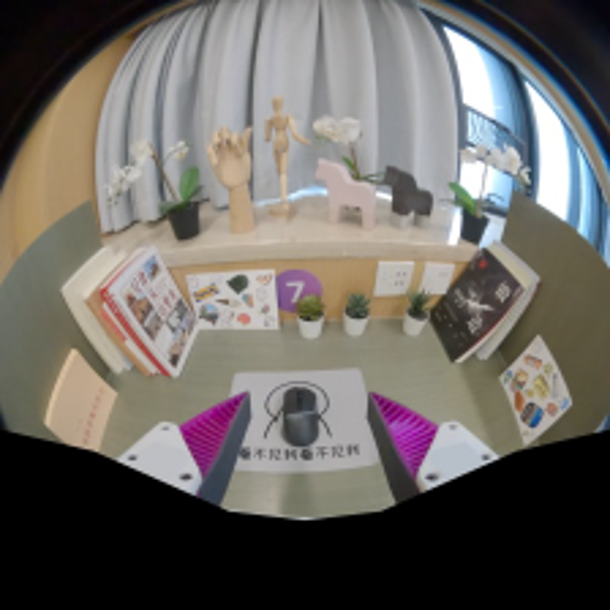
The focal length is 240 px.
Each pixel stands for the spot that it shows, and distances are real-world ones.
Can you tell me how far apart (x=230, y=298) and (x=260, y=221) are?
0.654 feet

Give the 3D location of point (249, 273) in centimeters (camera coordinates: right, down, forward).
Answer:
(-11.9, -6.5, 49.4)

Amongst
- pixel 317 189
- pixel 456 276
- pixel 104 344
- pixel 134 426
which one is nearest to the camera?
pixel 134 426

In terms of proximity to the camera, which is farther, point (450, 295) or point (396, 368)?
point (450, 295)

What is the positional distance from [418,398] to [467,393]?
0.401ft

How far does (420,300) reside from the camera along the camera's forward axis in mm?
489

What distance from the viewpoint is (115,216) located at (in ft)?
2.022

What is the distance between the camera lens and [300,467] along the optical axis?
30.9cm

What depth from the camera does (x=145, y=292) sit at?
1.288 ft

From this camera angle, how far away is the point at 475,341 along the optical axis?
1.334 ft

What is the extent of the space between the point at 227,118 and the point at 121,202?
0.493 meters

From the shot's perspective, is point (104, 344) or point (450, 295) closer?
point (104, 344)

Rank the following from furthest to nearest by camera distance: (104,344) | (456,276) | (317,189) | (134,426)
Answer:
(317,189), (456,276), (104,344), (134,426)

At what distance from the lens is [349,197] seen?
0.473 meters

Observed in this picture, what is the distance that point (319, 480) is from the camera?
0.953 ft

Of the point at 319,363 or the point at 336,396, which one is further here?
the point at 319,363

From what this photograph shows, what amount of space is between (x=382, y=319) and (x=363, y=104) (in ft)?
2.143

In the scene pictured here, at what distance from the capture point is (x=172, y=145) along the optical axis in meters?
0.539

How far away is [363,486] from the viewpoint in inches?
10.89

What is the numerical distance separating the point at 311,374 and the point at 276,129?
553 mm

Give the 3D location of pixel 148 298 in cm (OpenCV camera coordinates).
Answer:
(-31.2, -1.2, 39.9)

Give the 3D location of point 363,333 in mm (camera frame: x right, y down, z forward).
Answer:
(135, 68, 541)

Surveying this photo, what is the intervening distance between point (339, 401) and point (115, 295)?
442 millimetres
